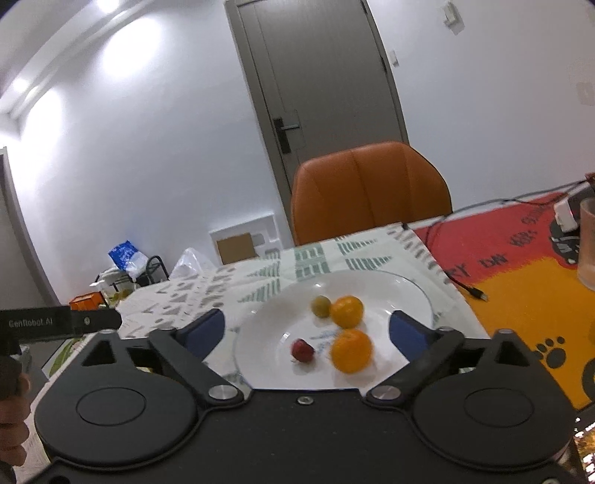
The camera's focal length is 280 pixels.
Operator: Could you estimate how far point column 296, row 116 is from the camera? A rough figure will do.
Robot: Approx. 1.5 metres
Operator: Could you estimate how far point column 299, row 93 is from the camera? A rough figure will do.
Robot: Approx. 1.5 metres
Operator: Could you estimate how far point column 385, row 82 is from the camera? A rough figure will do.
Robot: Approx. 1.5 metres
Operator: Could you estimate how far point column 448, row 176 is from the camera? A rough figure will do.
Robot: Approx. 1.2 metres
